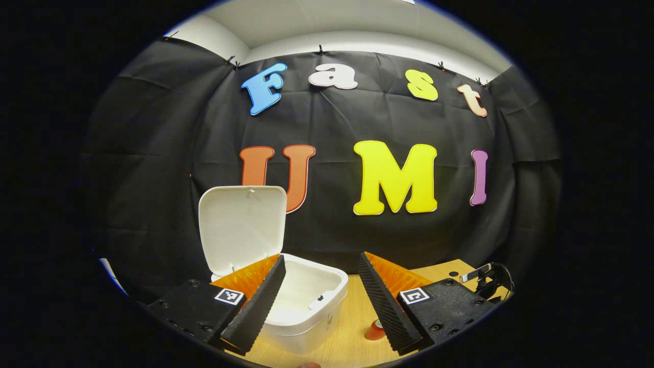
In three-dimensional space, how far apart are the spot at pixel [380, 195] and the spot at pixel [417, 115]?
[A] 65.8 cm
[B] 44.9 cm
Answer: B
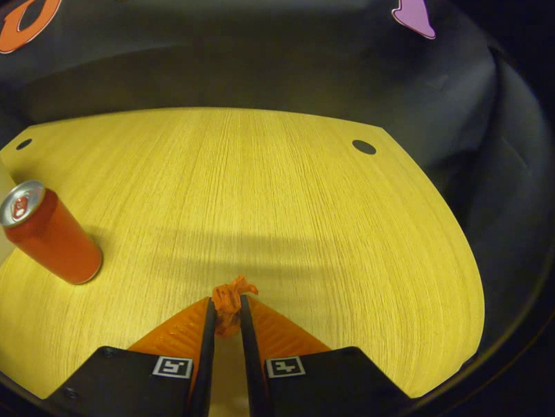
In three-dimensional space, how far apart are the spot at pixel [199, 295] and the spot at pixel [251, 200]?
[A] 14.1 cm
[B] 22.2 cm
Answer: A
